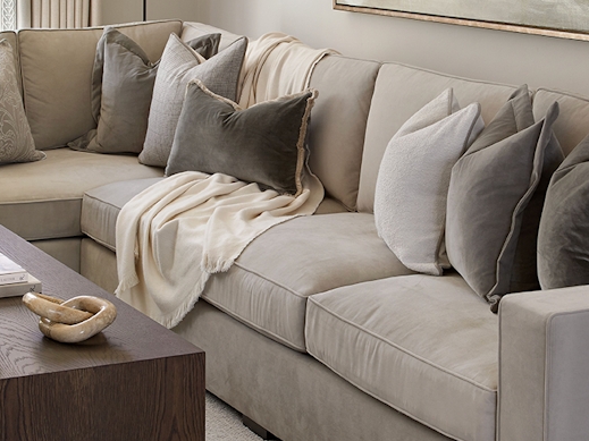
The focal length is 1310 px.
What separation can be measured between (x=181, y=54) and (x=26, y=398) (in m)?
2.53

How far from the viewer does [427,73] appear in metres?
3.87

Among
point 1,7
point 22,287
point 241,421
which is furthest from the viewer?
point 1,7

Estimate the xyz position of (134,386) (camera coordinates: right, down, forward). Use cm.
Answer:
(-31, 33, 260)

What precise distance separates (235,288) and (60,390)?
1.03 meters

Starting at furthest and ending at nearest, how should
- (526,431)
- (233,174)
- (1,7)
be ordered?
(1,7) → (233,174) → (526,431)

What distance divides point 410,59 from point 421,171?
55.2 inches

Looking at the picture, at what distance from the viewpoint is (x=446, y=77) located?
3.75 m

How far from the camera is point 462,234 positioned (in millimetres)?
3056

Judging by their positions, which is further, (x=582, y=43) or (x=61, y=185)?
(x=61, y=185)

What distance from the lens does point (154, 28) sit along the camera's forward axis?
5.32 m

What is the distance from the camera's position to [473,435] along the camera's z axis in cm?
252

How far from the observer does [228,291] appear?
354 cm

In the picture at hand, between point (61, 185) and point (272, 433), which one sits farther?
point (61, 185)

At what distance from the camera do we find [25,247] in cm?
354

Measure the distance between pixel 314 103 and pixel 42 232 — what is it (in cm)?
103

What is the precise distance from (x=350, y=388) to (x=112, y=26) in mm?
2688

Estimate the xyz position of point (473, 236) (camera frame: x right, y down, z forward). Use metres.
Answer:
(0.41, 0.04, 3.02)

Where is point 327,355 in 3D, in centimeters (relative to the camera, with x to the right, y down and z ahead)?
(8, 31, 306)

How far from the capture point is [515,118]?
10.5 ft

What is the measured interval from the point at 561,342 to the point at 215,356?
1.54 m

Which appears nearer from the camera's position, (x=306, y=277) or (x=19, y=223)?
(x=306, y=277)

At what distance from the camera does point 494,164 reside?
3017 mm
